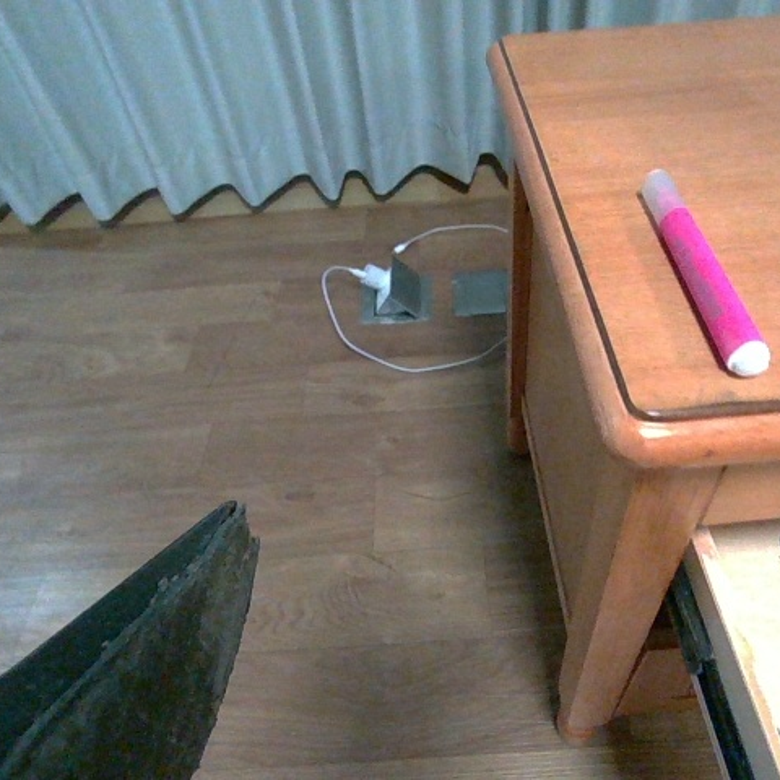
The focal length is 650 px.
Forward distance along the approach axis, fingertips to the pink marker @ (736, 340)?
0.144 meters

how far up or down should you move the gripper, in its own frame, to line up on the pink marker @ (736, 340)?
0.036 meters down

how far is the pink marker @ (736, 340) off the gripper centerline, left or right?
0.100 meters right

